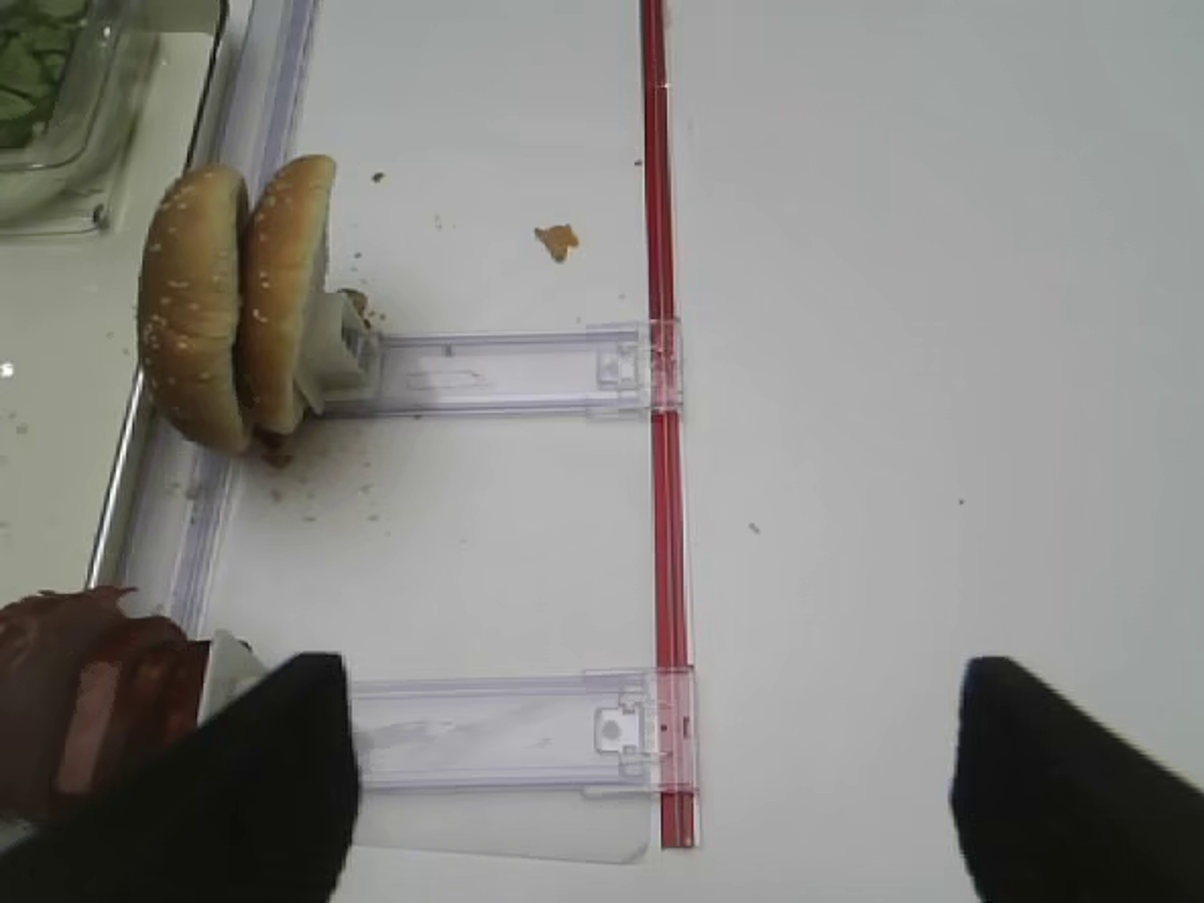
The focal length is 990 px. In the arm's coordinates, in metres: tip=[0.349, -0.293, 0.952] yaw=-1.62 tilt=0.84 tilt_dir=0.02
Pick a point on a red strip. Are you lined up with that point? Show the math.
Red strip: pixel (666, 426)
Going straight down, the gripper lands at: (699, 863)
Error right in the image ~ -0.008 m
Error up in the image ~ 0.151 m
Image right, in the arm's axes = (cos(yaw), sin(yaw)) = (cos(-1.62), sin(-1.62)) = (-0.049, -0.999)
Image up, in the arm's axes = (-sin(yaw), cos(yaw)) = (0.999, -0.049)
Move = error right * image right + error up * image up = -0.008 * (-0.049, -0.999) + 0.151 * (0.999, -0.049) = (0.151, 0.001) m
New position = tip + move = (0.349, -0.293) + (0.151, 0.001) = (0.500, -0.292) m
Distance to move = sqrt(0.151**2 + 0.001**2) = 0.151 m
Lined up (within 0.02 m)? 0.151 >= 0.02, so no
